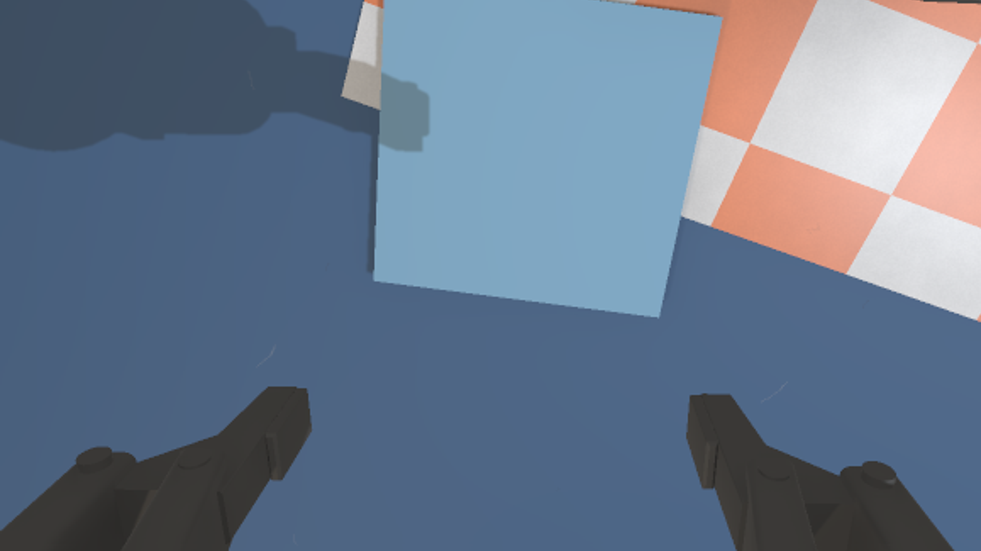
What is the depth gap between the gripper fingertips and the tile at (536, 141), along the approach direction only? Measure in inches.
4.4 in.

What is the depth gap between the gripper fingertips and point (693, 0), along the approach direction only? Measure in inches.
4.5 in.

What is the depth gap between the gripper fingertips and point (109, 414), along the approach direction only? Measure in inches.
5.0 in.

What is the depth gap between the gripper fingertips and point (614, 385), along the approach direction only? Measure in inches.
4.8 in.

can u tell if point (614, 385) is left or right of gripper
Right.

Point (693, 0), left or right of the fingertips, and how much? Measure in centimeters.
5.3 cm to the right.

